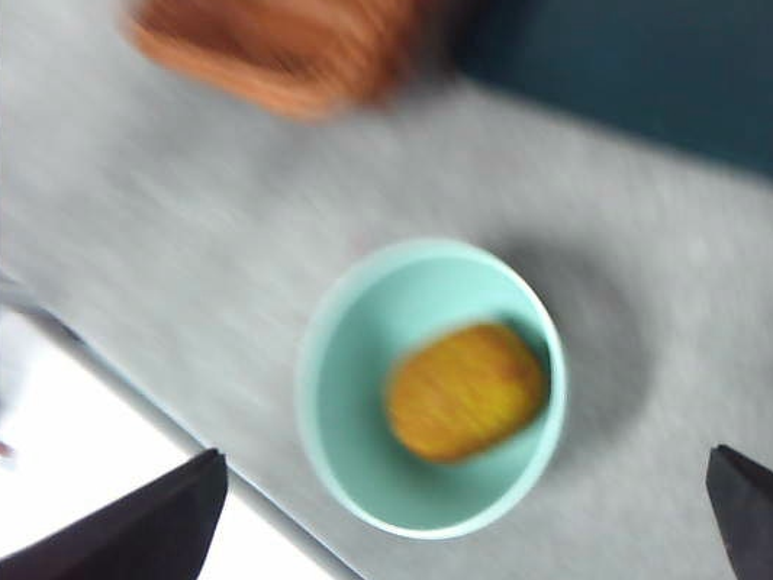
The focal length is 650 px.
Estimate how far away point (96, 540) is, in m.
0.088
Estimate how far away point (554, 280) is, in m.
0.310
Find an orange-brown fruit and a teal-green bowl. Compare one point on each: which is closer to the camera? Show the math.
Orange-brown fruit: pixel (473, 386), depth ≈ 27.1 cm
Teal-green bowl: pixel (418, 290), depth ≈ 30.1 cm
Depths: 27.1 < 30.1
Closer: orange-brown fruit
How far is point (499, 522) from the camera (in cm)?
30.2
